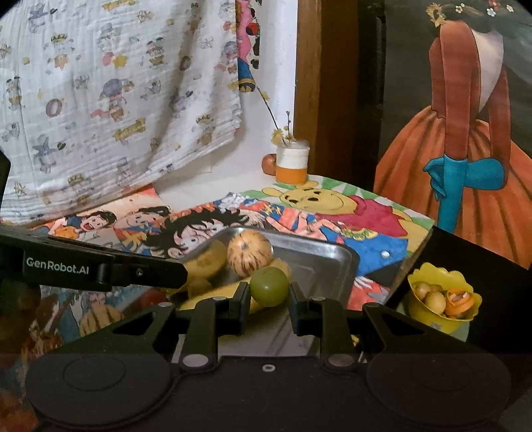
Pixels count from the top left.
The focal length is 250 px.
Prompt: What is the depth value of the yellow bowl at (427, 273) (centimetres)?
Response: around 56.3 cm

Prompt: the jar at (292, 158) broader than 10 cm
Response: no

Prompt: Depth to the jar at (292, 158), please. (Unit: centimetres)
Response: around 56.6 cm

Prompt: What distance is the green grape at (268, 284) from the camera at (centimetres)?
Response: around 14.0 cm

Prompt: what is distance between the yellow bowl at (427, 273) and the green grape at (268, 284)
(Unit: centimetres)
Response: around 60.8 cm

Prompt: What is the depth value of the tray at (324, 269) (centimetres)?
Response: around 29.6 cm

